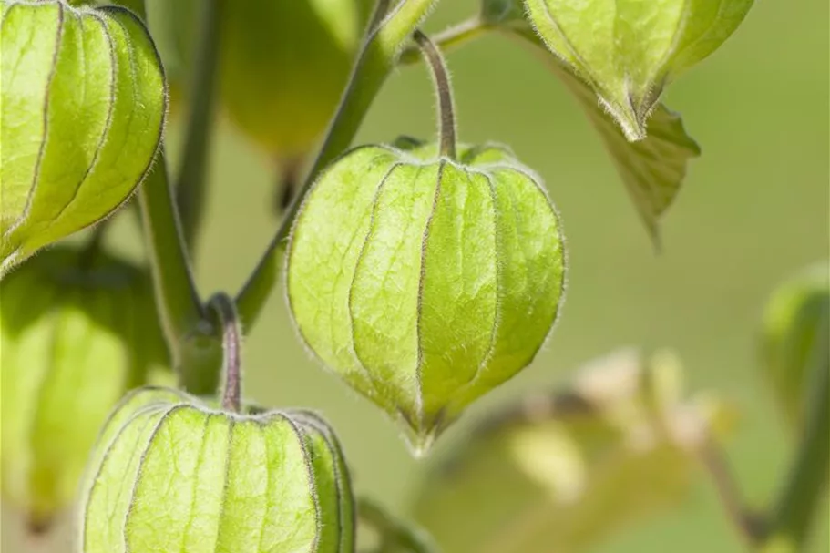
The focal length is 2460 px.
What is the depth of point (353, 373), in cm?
28.2
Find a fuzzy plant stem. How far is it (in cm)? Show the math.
Pixel: (440, 93)
Edges: (419, 30), (454, 158)
Span in the image = √((454 − 419)² + (158 − 30)²) = 133 px
Real span ≈ 1.6 cm
Distance = focal length × real span / span in the image = 2460 × 1.6 / 133 = 29.6 cm
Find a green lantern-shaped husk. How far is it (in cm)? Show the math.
Pixel: (425, 271)
Edges: (417, 454), (439, 56)
Span in the image = √((439 − 417)² + (454 − 56)²) = 399 px
Real span ≈ 4.5 cm
Distance = focal length × real span / span in the image = 2460 × 4.5 / 399 = 27.7 cm
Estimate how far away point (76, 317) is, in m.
0.328
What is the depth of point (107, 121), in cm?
26.3
